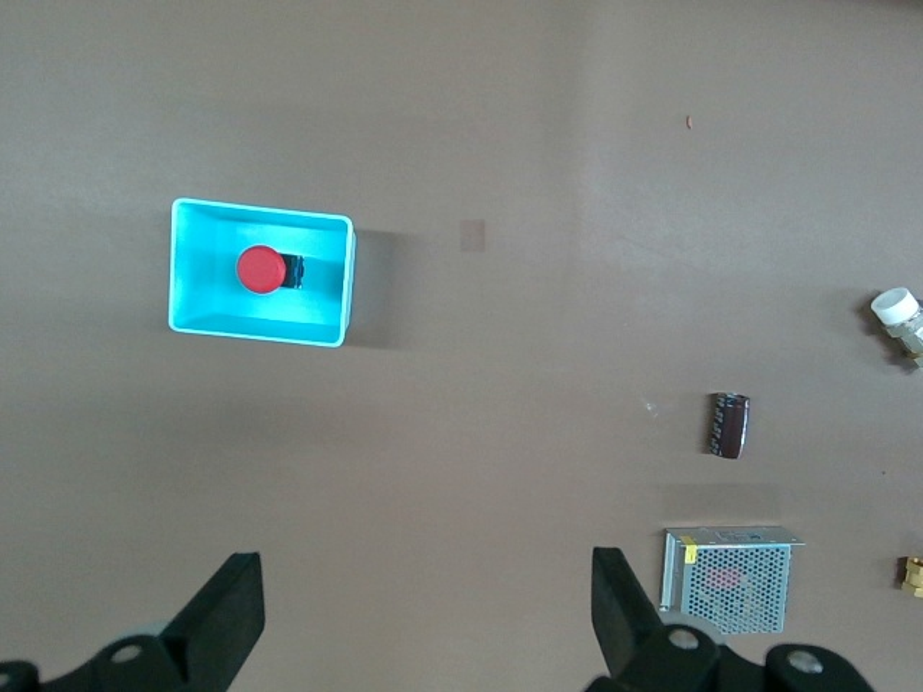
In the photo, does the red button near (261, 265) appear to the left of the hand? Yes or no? Yes
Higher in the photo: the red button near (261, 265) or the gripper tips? The red button near (261, 265) is higher in the photo.
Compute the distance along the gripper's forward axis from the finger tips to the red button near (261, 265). The red button near (261, 265): 29.5 centimeters.
